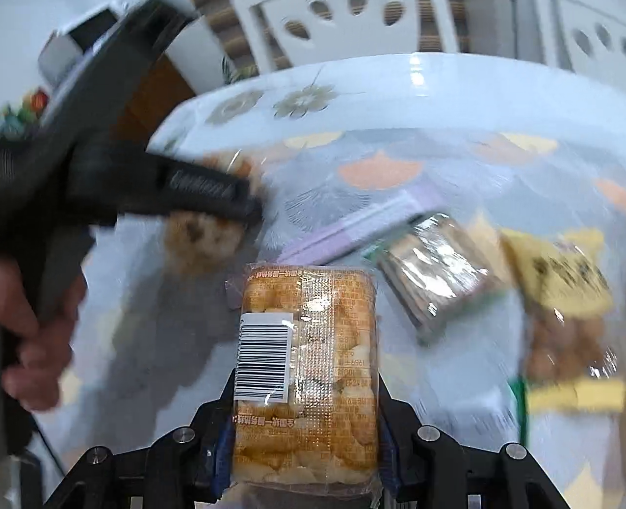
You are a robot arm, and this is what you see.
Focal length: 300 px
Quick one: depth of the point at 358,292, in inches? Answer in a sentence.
The point at 358,292 has a depth from the camera of 3.7 in.
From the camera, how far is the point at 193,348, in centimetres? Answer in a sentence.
From the viewpoint of this photo, the point at 193,348 is 15.0 cm away.
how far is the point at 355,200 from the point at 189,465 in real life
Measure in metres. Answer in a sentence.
A straight line from the point at 189,465 to the point at 355,200 would be 0.148 m long.
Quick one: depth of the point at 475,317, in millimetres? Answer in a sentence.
The point at 475,317 lies at roughly 114 mm from the camera.
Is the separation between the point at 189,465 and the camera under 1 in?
No.
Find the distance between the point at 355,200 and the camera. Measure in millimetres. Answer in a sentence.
The point at 355,200 appears at a camera distance of 167 mm.
